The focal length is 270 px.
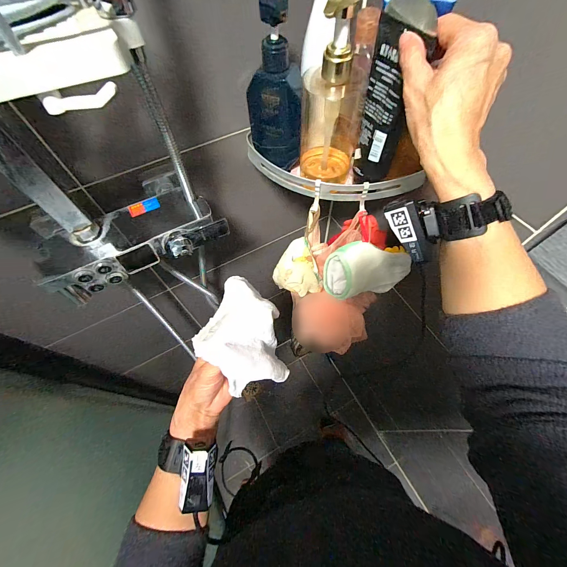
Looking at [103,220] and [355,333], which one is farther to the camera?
[355,333]

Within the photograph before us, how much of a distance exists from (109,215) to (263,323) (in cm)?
26.7

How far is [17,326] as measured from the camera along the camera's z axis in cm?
53.6

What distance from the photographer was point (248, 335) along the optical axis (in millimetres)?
336

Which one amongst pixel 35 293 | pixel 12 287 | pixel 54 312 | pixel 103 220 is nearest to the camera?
pixel 103 220

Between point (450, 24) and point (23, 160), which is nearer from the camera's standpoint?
point (450, 24)

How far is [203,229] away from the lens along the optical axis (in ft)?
1.256

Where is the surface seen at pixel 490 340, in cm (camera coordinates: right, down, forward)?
(18.2, 5.0, 23.5)

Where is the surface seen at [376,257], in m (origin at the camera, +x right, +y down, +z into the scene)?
(0.151, -0.043, 0.437)

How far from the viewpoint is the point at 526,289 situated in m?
0.226

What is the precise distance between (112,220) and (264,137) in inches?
9.69

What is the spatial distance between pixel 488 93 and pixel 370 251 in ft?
0.776

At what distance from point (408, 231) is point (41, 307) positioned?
717mm

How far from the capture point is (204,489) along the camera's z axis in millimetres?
283

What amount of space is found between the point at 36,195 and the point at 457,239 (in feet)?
1.401

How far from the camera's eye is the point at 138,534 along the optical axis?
0.942 feet

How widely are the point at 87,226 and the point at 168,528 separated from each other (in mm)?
366

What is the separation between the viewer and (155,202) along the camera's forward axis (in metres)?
0.395

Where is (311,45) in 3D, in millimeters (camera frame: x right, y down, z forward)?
(33, -282, 316)

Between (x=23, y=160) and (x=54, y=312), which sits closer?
(x=23, y=160)

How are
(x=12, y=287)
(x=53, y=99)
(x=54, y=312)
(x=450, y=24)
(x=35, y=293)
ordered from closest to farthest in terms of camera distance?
(x=53, y=99), (x=450, y=24), (x=12, y=287), (x=35, y=293), (x=54, y=312)

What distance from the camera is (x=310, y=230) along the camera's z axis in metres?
0.444

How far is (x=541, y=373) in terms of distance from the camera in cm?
21.2
